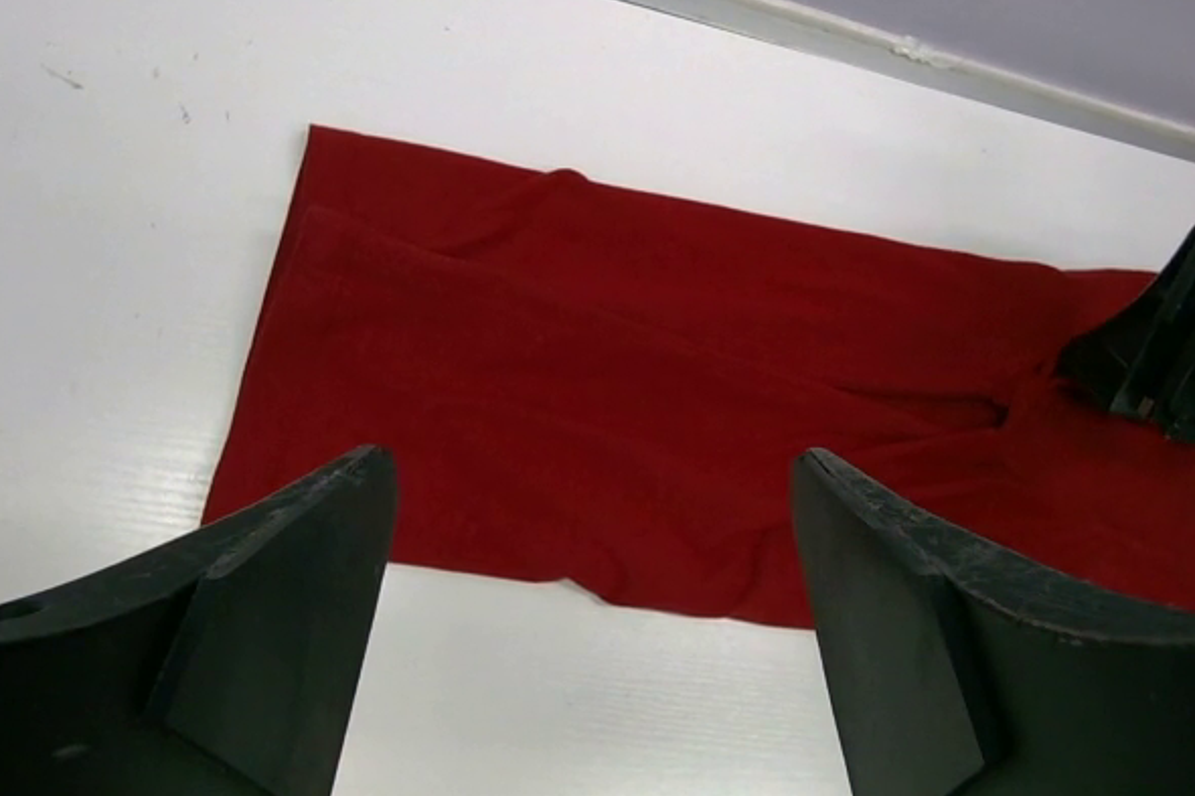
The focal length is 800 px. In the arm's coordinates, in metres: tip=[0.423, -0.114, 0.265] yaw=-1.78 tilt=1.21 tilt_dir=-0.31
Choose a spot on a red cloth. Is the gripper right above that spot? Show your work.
Red cloth: at (594, 371)
Where the gripper would land: (478, 558)
Gap right in the image ≈ 0.053 m
Gap up in the image ≈ 0.095 m
Image right, in the arm's axes = (cos(yaw), sin(yaw)) = (cos(-1.78), sin(-1.78)) = (-0.208, -0.978)
Image up, in the arm's axes = (-sin(yaw), cos(yaw)) = (0.978, -0.208)
Move = gap right × image right + gap up × image up = 0.053 × (-0.208, -0.978) + 0.095 × (0.978, -0.208) = (0.082, -0.072) m
New position = tip + move = (0.423, -0.114) + (0.082, -0.072) = (0.505, -0.186) m
Length of the move = √(0.082² + (-0.072)²) = 0.109 m
Lined up (within 0.02 m)? 0.109 ≥ 0.02, so no
